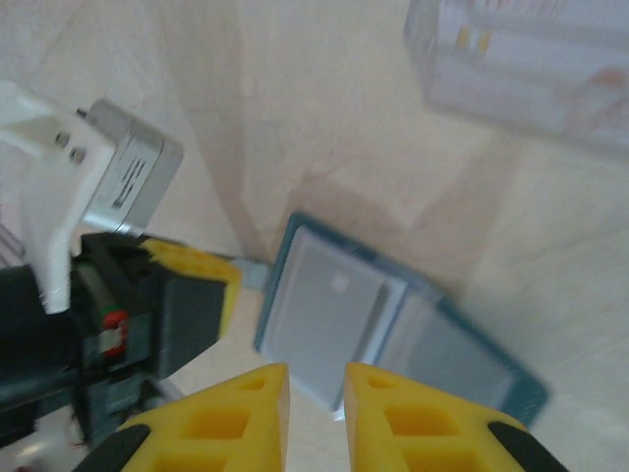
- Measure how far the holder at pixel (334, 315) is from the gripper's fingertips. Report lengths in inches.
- 4.8 inches
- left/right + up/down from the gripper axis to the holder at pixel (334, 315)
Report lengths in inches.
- right 0.5 inches, down 2.4 inches
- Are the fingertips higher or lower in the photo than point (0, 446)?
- higher
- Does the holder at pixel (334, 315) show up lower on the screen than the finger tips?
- no
